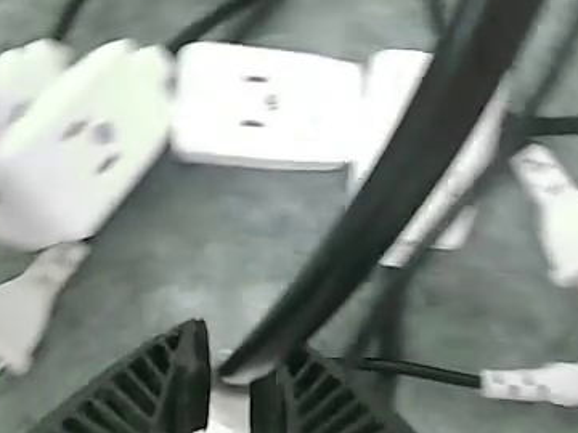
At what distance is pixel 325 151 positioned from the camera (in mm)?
194

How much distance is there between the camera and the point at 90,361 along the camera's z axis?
210 mm

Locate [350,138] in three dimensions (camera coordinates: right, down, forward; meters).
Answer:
(0.017, -0.021, 0.194)

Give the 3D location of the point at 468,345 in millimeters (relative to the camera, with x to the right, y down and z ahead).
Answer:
(50, 36, 202)

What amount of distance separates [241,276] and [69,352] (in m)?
0.055

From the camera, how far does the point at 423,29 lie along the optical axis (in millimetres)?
226

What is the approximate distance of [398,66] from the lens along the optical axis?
19.7 centimetres

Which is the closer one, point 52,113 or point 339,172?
point 52,113

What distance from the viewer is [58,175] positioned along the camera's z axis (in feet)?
0.617

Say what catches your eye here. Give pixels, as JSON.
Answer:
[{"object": "thick black cable", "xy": [461, 69]}]

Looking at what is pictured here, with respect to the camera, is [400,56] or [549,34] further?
[549,34]

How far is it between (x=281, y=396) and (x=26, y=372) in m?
0.124

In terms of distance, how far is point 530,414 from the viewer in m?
0.196

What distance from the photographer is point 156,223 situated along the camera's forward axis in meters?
0.218

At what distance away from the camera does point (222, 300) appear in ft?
0.691

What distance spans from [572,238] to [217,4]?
0.130 metres

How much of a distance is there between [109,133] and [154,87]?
0.062 feet

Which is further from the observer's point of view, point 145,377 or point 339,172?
point 339,172
